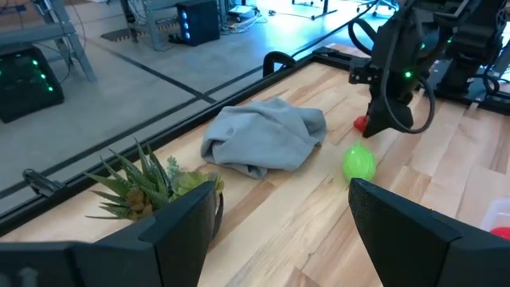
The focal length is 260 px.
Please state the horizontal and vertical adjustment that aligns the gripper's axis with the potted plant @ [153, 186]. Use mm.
You'd move 126 mm left and 83 mm down.

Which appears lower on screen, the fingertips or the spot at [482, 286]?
The spot at [482, 286] is lower in the frame.

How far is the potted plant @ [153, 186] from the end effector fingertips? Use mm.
Estimated at 216 mm.

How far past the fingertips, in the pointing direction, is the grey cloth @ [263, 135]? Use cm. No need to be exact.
Approx. 31 cm.

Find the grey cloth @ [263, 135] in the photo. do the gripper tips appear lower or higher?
In the photo, the gripper tips appear lower than the grey cloth @ [263, 135].

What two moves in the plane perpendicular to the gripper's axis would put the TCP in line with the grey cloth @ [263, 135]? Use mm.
The gripper should go 2 mm left and 74 mm down.

